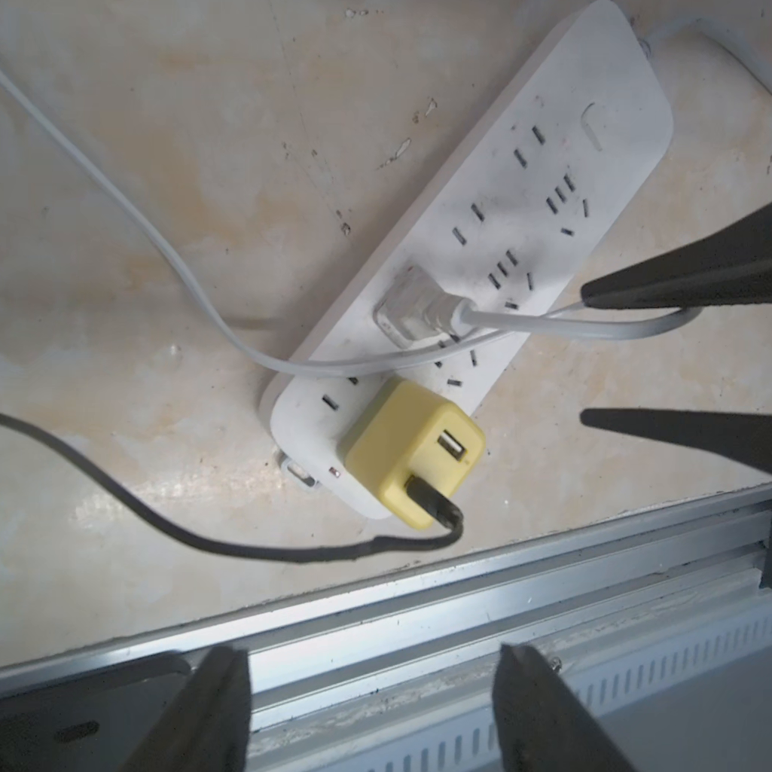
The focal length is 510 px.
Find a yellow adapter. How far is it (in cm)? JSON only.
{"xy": [413, 437], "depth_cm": 17.7}
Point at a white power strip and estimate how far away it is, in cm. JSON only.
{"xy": [514, 212], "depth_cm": 22.5}
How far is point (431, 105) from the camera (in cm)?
22.1
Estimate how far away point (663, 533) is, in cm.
32.8
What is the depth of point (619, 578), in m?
0.317
